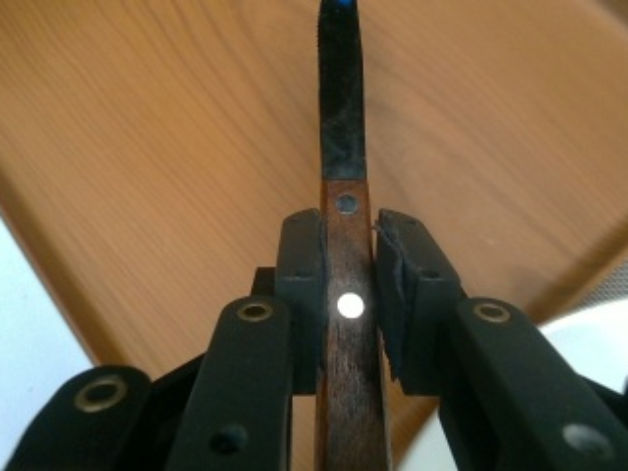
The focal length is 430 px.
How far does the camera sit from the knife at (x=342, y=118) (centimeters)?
12.3 cm
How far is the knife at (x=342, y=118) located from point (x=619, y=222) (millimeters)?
121 mm
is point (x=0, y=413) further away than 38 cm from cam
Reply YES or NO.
NO
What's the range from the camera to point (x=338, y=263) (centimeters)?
9.8 cm
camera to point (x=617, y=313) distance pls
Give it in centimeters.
12.6 cm
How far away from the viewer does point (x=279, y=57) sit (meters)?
0.191 m
